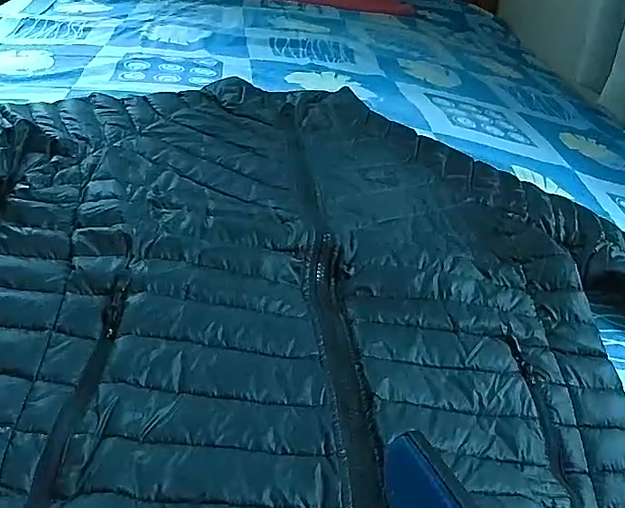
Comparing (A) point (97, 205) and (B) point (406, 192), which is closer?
(A) point (97, 205)

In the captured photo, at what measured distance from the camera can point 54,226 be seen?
1.229 ft

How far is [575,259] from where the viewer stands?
0.520m

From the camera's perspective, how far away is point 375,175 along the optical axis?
56.5cm

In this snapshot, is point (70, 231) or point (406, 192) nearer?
point (70, 231)

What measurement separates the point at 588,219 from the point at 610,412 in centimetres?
26.7

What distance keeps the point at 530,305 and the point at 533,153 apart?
406mm

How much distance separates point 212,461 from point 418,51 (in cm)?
104.9

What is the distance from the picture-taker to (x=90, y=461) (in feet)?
0.794

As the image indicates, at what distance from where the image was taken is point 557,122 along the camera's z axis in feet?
3.107

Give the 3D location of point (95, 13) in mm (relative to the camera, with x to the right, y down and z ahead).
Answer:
(-404, -493, 970)

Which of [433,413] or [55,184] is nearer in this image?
[433,413]

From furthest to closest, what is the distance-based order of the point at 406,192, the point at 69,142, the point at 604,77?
1. the point at 604,77
2. the point at 406,192
3. the point at 69,142

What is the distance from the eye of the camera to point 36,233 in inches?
14.21

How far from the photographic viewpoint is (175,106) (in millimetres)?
592

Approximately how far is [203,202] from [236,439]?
0.739 feet

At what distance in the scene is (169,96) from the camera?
0.608m

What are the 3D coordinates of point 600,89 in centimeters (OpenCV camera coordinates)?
(65.7, -35.7, 106.6)

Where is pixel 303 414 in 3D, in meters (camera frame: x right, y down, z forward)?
(-0.003, 0.089, 0.301)

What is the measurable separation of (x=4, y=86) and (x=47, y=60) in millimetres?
119

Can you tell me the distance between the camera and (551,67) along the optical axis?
4.477ft

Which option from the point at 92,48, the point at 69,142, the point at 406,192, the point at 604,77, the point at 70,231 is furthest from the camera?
the point at 604,77

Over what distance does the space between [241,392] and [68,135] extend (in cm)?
32.9
